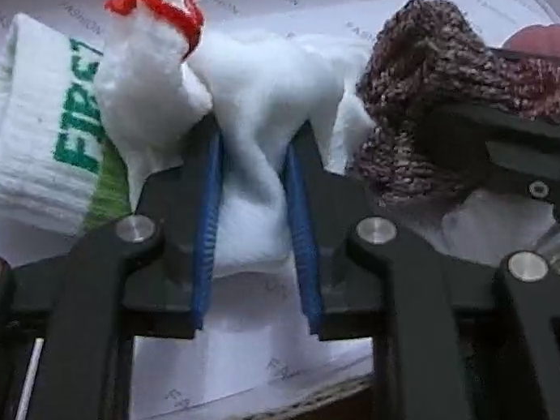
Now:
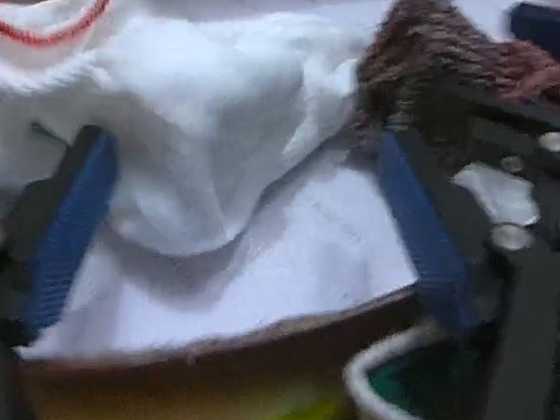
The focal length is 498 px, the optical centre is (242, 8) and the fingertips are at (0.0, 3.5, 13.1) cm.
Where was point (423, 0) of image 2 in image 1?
[431, 11]
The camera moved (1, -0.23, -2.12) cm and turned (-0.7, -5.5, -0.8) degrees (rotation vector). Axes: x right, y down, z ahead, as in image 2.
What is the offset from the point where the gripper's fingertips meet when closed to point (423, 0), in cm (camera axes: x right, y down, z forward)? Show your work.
Same point in image 1: (431, 11)
Lens distortion: small
Without the rotation = (431, 11) rotated by (0.7, 5.5, 0.8) degrees = (488, 8)
Parallax in x = 488 - 423 = 65 px
Pixels from centre = 488 - 242 = 246 px
Depth = (focal length * move right - pixels from centre * move ahead) / parallax = (498 * 1 - 246 * (-2.12)) / 65 = (498 - (-521.52)) / 65 = 1019.52 / 65 = 15.7 cm
Right of the camera ≈ 6.0 cm
Down from the camera ≈ -0.3 cm
Offset = (right, down, depth) - fingertips = (6.0, -0.3, 15.7) - (0.0, 3.5, 13.1) = (6.0, -3.8, 2.6) cm
Between the fingers? no
